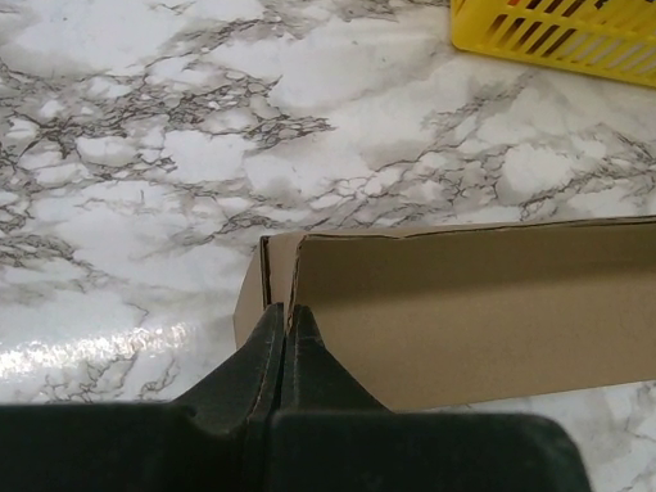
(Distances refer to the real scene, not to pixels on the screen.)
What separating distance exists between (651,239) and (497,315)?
0.232 feet

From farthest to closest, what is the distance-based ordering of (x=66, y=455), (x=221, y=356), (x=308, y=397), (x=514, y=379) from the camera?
1. (x=221, y=356)
2. (x=514, y=379)
3. (x=308, y=397)
4. (x=66, y=455)

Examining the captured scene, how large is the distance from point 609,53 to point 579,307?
0.320 metres

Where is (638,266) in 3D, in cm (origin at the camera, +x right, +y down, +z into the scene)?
(12.3, 0.8, 20.2)

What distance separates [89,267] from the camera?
0.323m

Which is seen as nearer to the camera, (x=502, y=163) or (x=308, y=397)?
(x=308, y=397)

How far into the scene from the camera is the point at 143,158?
1.149ft

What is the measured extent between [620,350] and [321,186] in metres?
0.233

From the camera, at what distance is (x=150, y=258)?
1.094ft

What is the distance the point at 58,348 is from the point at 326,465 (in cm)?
32.6

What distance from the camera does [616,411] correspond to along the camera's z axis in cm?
38.1

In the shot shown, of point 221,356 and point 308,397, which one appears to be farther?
point 221,356

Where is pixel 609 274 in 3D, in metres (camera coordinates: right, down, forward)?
(0.110, 0.011, 0.199)

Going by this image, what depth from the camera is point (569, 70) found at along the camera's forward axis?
46.0 cm

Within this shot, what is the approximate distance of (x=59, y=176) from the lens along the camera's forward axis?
0.334 m

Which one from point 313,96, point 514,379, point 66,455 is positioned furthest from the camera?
point 313,96

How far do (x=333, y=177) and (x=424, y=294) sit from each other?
20.9cm

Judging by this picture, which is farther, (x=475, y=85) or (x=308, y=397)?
(x=475, y=85)

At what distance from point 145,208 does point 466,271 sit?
237mm

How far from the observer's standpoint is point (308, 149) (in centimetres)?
38.1

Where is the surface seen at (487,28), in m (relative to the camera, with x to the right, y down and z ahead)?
(0.125, -0.170, 0.399)

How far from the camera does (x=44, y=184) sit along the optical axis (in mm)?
330

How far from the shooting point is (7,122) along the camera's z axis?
13.21 inches
